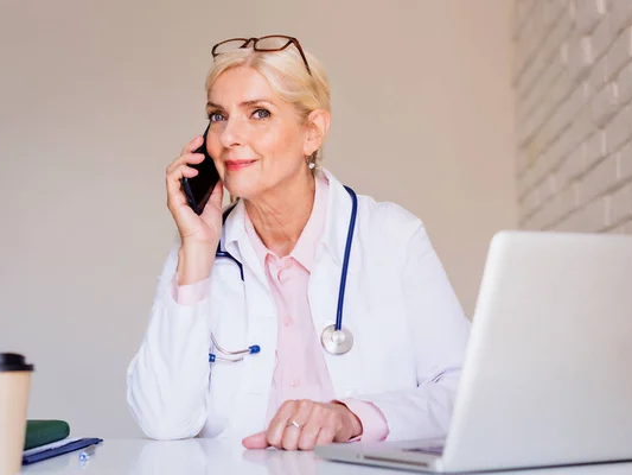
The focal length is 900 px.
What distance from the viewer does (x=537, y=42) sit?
117 inches

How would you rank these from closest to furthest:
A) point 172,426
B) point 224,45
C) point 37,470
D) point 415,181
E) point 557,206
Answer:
point 37,470
point 172,426
point 224,45
point 557,206
point 415,181

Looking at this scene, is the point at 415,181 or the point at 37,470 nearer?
the point at 37,470

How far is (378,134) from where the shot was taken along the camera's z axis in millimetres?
3347

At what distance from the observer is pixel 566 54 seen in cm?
262

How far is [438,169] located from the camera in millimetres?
3329

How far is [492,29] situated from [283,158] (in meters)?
1.76

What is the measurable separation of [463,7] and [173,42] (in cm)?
110

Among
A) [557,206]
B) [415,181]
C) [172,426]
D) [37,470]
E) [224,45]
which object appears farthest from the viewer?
[415,181]

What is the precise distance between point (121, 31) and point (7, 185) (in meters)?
0.73

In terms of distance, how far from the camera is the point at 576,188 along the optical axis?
8.31 feet

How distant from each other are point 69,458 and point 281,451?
269 mm

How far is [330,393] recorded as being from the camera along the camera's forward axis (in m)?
1.76

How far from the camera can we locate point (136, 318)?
3341 millimetres

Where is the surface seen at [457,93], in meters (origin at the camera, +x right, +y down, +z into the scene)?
(0.53, -0.54, 3.35)

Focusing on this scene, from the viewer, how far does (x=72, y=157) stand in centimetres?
341

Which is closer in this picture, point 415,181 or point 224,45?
point 224,45

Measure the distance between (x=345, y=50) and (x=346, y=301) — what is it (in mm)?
1806

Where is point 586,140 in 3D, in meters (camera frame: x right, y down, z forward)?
(0.72, -0.26, 2.41)

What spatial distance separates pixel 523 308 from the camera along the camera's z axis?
2.66 ft

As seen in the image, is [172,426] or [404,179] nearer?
[172,426]

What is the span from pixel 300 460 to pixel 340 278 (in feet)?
2.42

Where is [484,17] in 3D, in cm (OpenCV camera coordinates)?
(63, -83, 339)
